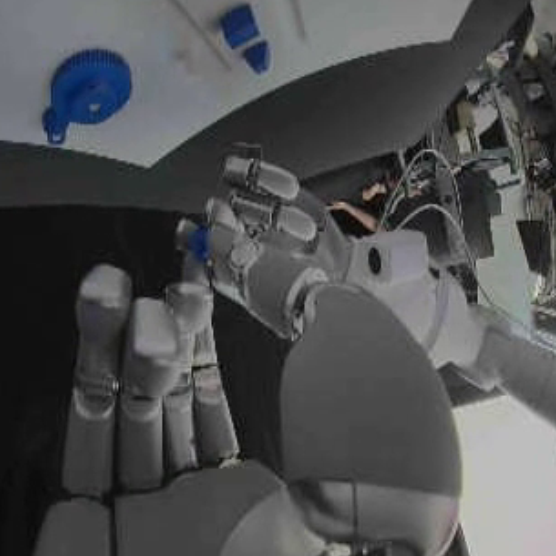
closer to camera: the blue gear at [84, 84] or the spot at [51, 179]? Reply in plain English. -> Looking at the blue gear at [84, 84] and the spot at [51, 179], what sits nearer the lens is the blue gear at [84, 84].
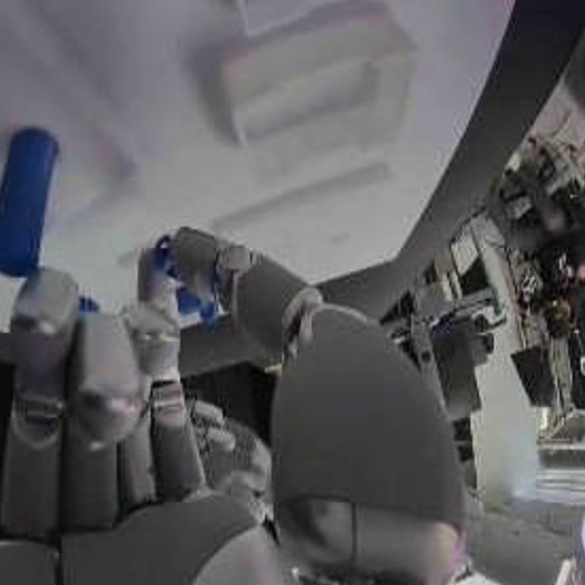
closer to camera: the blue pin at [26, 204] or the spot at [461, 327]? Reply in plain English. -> Looking at the blue pin at [26, 204] and the spot at [461, 327], what sits nearer the lens is the blue pin at [26, 204].
